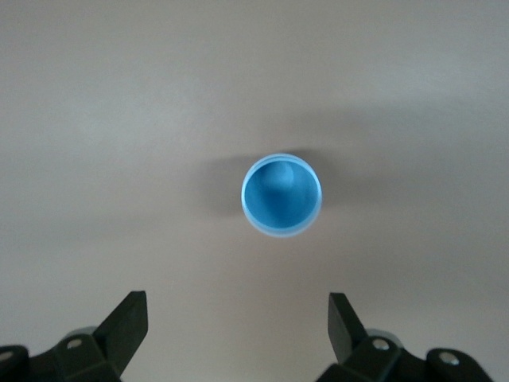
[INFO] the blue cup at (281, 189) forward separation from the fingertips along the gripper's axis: 22.9 centimetres
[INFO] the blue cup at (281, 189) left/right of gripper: Right
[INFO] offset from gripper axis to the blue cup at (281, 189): Right 4.1 centimetres and up 4.9 centimetres
